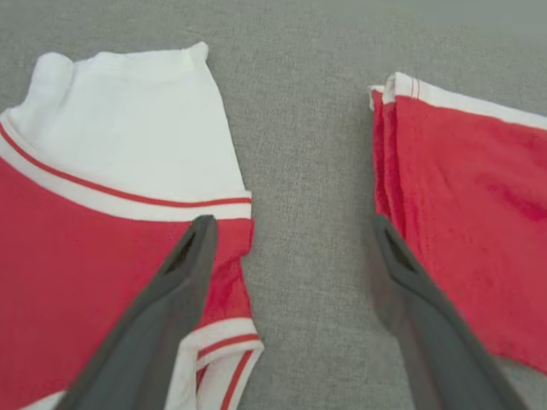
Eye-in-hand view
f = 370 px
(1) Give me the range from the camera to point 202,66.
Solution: It's about 9.8 inches away.
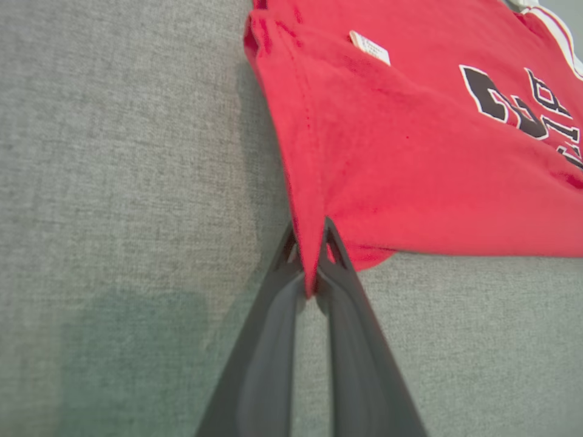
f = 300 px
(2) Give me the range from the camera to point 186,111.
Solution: It's about 4.2 inches away.
